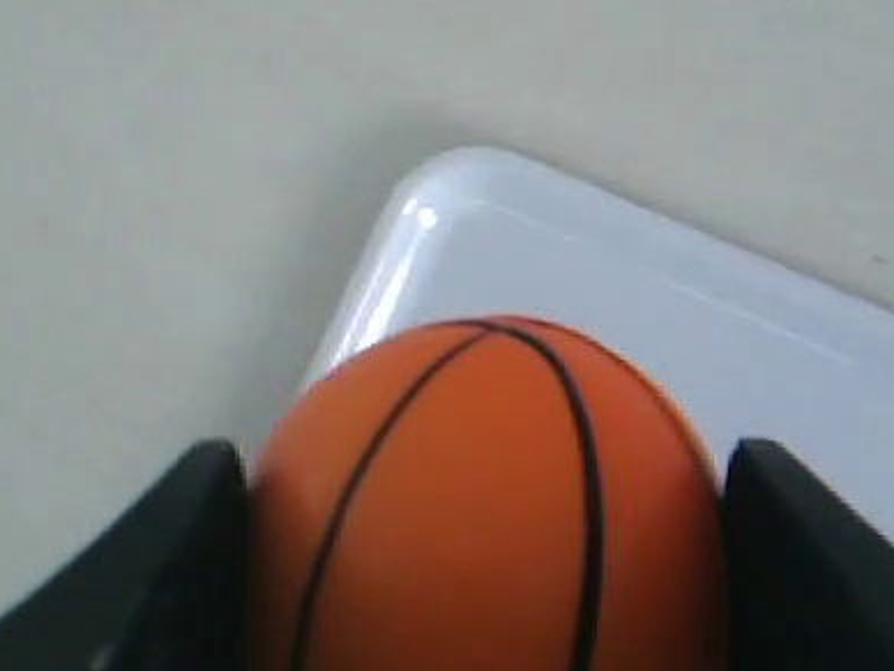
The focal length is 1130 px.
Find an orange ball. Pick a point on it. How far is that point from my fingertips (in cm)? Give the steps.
Where the fingertips would meet: at (482, 525), depth ~ 12.0 cm
Orange ball: at (487, 586), depth ~ 9.5 cm
Forward = object depth - fingertip depth = 9.5 - 12.0 = -2.5 cm
Right of the fingertips ~ 0.1 cm
Down from the fingertips ~ -0.2 cm
Total distance = sqrt(forward**2 + right**2 + down**2) = sqrt((-2.5)**2 + 0.1**2 + (-0.2)**2) = 2.5 cm
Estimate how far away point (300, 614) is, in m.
0.100
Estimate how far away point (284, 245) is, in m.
0.363
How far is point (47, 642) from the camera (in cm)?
7.9
